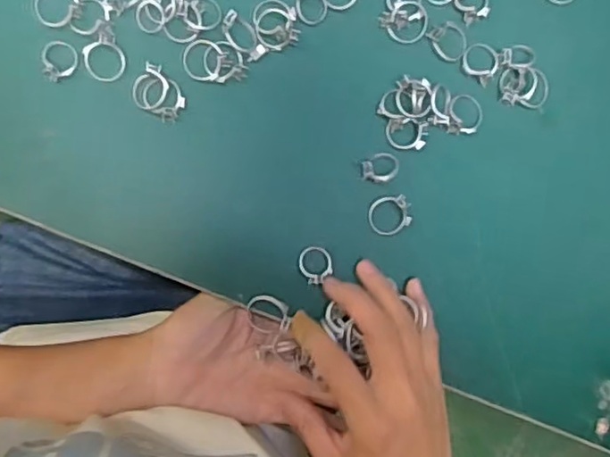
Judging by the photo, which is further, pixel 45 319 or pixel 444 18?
pixel 45 319

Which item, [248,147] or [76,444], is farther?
[248,147]

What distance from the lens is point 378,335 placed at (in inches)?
13.04

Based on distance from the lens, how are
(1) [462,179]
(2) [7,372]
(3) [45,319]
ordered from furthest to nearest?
(3) [45,319], (1) [462,179], (2) [7,372]

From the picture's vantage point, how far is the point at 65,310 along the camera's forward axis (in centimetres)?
41.9

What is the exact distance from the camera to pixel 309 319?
34.8cm

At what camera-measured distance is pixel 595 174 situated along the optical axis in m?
0.372

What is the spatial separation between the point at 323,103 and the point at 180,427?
193mm

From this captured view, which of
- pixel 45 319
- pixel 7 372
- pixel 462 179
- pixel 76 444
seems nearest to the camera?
pixel 76 444

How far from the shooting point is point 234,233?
1.150 ft

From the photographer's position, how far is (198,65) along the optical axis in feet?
1.109

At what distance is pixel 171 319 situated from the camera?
0.365m

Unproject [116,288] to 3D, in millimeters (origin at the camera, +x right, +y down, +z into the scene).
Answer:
(-127, 41, 420)

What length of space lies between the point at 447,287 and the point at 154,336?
0.175 metres

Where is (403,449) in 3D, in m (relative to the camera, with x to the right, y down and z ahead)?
(0.050, 0.113, 0.319)

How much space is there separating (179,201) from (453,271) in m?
0.165

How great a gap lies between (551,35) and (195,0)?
0.679 ft

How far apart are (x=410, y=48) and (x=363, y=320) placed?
157 millimetres

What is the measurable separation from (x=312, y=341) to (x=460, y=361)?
0.332 ft

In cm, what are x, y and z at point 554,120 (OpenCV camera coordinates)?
(14.8, -6.4, 37.0)

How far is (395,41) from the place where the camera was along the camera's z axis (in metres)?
0.355

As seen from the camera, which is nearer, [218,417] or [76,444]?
[76,444]

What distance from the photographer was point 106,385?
0.346m
